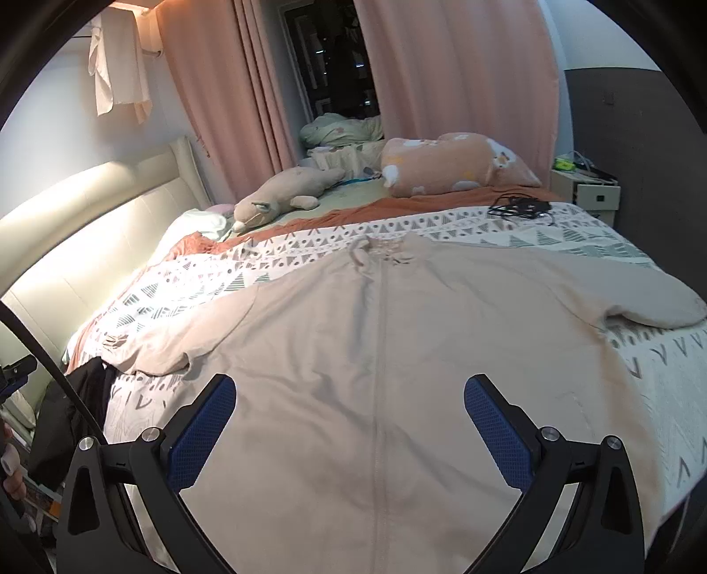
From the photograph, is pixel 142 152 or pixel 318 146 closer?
pixel 142 152

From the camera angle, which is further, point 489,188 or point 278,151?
point 278,151

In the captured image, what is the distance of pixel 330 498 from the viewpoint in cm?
23.2

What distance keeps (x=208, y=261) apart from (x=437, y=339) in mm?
834

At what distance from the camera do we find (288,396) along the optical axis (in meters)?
0.366

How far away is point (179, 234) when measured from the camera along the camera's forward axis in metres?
1.157

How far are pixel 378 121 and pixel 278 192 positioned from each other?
940 mm

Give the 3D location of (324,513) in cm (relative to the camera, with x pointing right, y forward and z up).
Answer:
(-3.0, 21.8, -22.0)

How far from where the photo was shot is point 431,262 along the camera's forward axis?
608mm

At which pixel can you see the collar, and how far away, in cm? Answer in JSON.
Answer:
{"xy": [385, 247], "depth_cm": 70.9}

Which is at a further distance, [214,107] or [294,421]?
[214,107]

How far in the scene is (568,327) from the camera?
34.6cm

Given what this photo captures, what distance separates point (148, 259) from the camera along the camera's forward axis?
105.9cm

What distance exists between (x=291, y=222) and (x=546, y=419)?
3.469ft

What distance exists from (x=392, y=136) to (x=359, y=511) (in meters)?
1.628

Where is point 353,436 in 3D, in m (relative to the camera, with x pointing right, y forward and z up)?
(0.000, 0.296, -0.162)

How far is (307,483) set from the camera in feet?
0.822

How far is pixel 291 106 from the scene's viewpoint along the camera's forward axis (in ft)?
4.632
